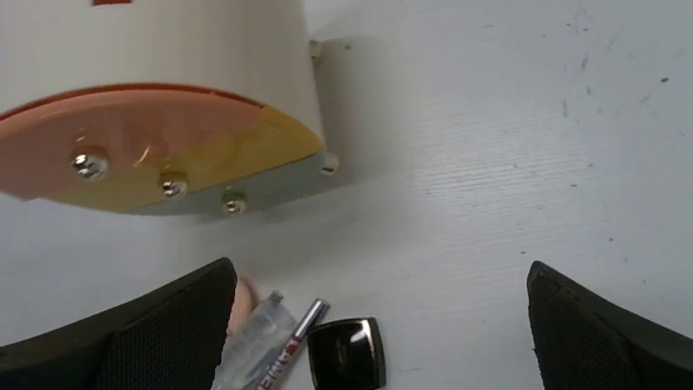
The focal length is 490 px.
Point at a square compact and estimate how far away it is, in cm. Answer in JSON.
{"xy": [345, 356], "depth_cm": 43.7}
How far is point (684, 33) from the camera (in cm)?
40.4
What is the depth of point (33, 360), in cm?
7.2
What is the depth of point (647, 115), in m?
0.404
